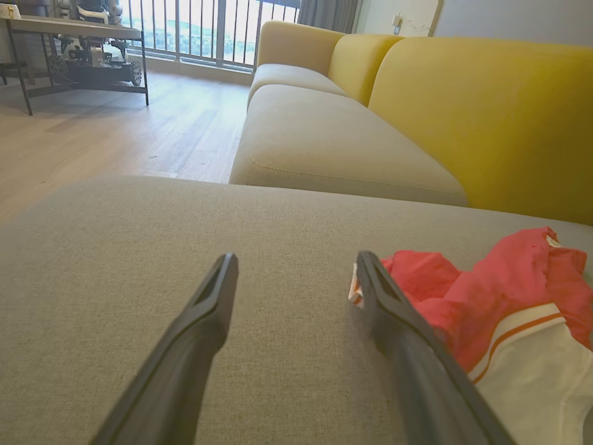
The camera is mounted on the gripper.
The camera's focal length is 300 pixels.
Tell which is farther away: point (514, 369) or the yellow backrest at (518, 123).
The yellow backrest at (518, 123).
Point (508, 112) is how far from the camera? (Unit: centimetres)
Close to 69 centimetres.
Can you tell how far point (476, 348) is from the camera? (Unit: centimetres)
It's about 20 centimetres away.
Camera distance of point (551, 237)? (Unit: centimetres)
I'd say 40 centimetres.
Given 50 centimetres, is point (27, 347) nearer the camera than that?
Yes.
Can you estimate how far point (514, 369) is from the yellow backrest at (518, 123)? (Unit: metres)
Close to 0.65 metres.
